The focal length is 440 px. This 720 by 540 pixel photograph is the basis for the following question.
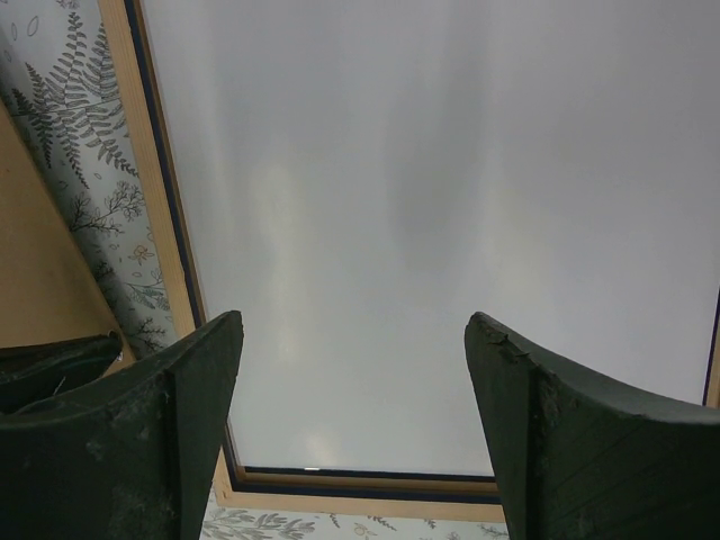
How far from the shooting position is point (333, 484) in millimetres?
313

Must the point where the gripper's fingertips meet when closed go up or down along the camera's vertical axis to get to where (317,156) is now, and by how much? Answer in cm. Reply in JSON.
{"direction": "up", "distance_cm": 8.3}

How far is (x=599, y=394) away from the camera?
8.0cm

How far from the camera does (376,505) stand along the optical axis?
0.987 ft

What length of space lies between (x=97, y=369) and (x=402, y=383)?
0.19 m

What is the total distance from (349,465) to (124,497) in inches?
10.29

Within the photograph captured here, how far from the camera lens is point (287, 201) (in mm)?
263

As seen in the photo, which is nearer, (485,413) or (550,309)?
(485,413)

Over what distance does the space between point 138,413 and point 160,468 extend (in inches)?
0.64

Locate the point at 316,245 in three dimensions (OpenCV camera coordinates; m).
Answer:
(-0.025, -0.016, 0.269)

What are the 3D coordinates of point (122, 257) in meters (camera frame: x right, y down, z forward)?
(-0.158, -0.010, 0.293)

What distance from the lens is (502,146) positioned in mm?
235

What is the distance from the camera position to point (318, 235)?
0.27m

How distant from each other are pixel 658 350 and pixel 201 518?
0.847 feet

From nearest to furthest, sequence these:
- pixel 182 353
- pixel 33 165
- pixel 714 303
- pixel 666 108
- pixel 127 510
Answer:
pixel 127 510, pixel 182 353, pixel 666 108, pixel 714 303, pixel 33 165

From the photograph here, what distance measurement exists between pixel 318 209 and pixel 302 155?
1.27 inches

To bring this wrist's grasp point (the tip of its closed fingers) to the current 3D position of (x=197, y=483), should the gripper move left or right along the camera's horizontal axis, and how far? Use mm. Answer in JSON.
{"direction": "left", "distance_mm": 38}

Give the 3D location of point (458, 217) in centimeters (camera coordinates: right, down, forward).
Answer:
(5.7, -3.1, 25.0)

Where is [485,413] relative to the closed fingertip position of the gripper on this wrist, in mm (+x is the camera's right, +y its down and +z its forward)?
(39, 23, -22)

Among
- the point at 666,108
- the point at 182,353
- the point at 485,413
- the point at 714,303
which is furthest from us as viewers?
the point at 714,303

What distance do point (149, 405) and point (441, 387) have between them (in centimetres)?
22.6

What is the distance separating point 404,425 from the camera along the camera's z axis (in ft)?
0.97

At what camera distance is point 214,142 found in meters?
0.26

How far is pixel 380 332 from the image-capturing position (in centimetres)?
27.9

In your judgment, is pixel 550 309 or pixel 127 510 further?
pixel 550 309

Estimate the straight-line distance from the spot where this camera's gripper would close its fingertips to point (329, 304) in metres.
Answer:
0.13

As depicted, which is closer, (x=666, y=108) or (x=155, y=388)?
(x=155, y=388)
